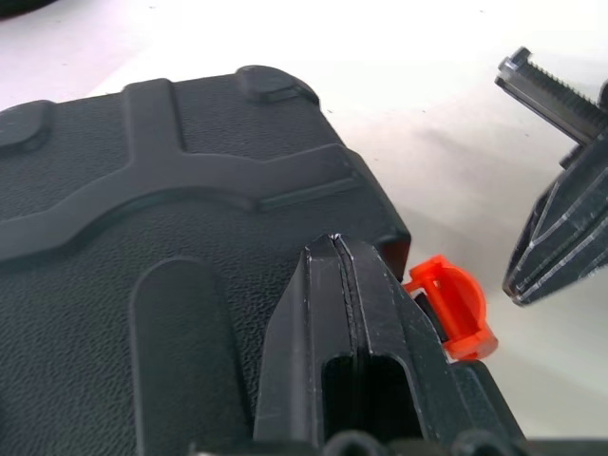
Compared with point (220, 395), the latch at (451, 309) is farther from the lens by 3.6 centimeters.
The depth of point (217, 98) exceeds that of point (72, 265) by 4.6 centimeters.
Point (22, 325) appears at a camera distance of 8.8 centimeters.
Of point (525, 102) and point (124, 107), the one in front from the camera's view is point (124, 107).
